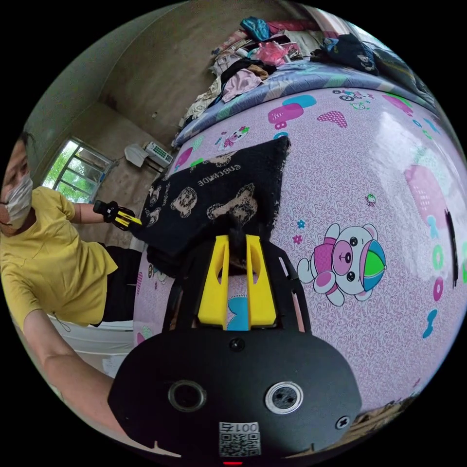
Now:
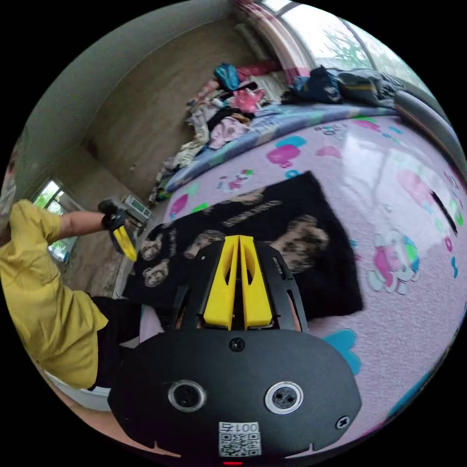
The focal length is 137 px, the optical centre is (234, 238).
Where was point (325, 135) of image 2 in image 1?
[340, 99]
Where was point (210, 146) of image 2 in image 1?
[222, 98]
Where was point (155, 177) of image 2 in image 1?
[178, 123]
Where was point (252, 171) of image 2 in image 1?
[248, 129]
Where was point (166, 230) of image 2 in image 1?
[164, 183]
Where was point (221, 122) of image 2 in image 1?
[236, 74]
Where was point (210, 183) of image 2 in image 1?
[211, 138]
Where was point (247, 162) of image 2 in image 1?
[249, 118]
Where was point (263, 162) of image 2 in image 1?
[263, 120]
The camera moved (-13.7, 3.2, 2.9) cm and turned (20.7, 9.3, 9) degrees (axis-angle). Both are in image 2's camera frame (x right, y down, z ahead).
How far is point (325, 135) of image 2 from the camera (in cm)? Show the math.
In image 1: (340, 99)
Lens distortion: too large to triangulate
Estimated depth ≈ 38.3 cm
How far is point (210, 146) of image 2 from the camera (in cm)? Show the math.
In image 1: (222, 98)
Lens distortion: too large to triangulate
Estimated depth ≈ 73.8 cm
